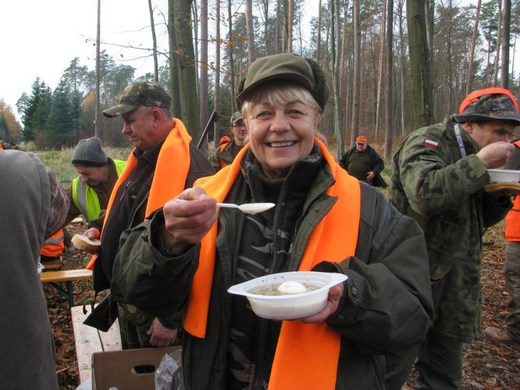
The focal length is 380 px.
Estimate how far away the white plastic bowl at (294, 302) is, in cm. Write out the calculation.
Edges: (227, 290), (348, 278)
Real size ≈ 35.2 cm
Size in the image = √((348 − 227)² + (290 − 278)²) = 122 px
Distance = focal length × real size ÷ size in the image = 380 × 35.2 ÷ 122 = 109.6 cm
